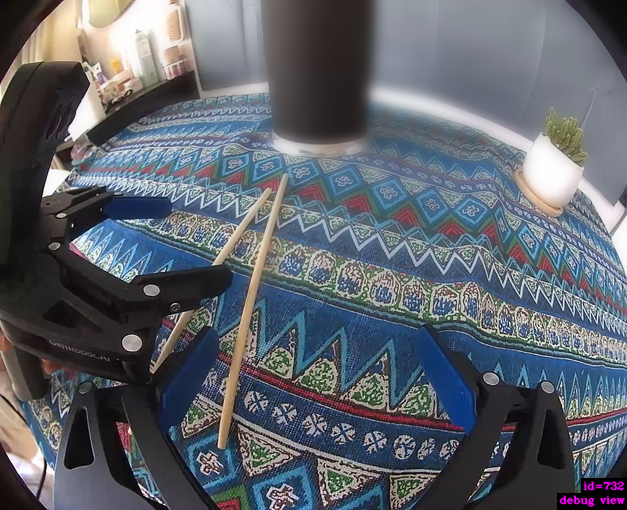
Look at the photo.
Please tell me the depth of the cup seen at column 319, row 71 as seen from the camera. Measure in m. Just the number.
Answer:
0.150
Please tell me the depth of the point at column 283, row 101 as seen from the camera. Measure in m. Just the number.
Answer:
0.185
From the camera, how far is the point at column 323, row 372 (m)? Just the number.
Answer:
0.104
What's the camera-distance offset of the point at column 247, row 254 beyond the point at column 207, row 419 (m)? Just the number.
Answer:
0.057
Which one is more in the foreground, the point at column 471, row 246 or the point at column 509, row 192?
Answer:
point at column 471, row 246
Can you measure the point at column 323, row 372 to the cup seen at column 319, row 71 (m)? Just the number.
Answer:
0.210
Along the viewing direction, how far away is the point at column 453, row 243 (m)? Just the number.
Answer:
0.144
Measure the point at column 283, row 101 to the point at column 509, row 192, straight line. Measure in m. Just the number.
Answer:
0.250
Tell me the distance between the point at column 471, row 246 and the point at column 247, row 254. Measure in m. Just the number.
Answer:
0.148
